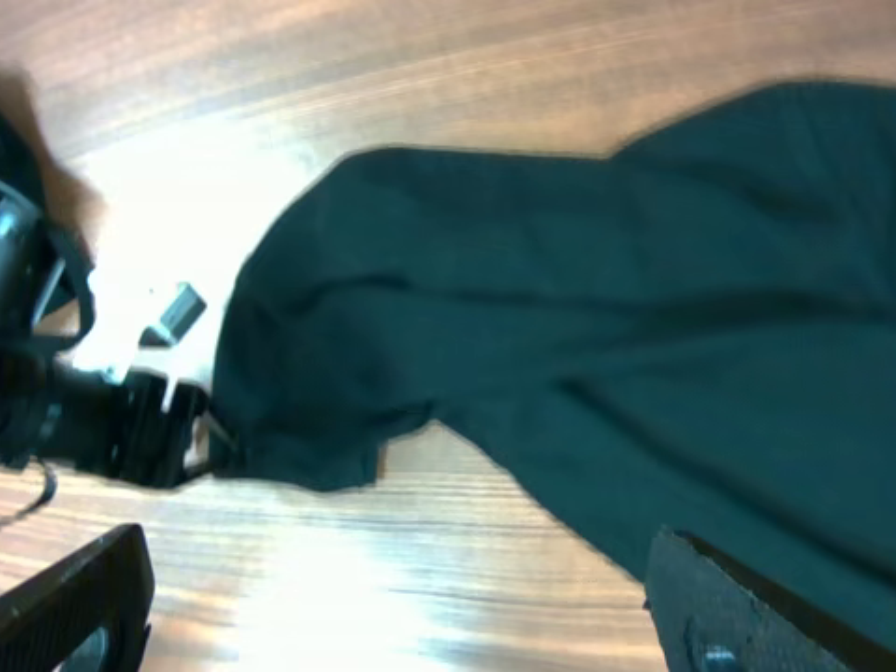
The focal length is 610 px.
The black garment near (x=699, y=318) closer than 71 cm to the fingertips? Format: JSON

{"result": true}

